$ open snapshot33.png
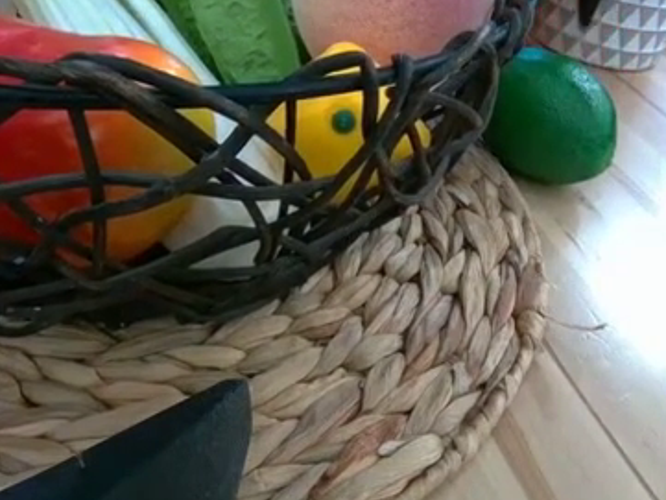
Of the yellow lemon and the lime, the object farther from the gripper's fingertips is the lime.
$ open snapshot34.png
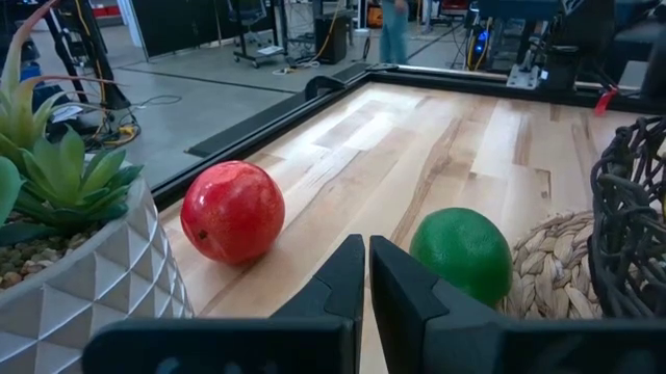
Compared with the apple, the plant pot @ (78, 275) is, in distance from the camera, closer.
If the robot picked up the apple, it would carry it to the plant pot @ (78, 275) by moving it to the left in the frame.
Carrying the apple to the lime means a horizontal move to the right in the frame.
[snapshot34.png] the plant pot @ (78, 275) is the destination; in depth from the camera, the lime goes closer
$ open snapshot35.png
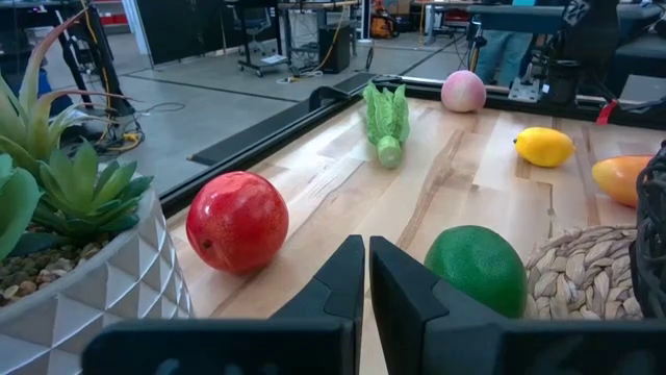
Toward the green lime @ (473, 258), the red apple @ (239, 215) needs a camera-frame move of 15.9 cm to the right, 2.5 cm down and 3.9 cm back.
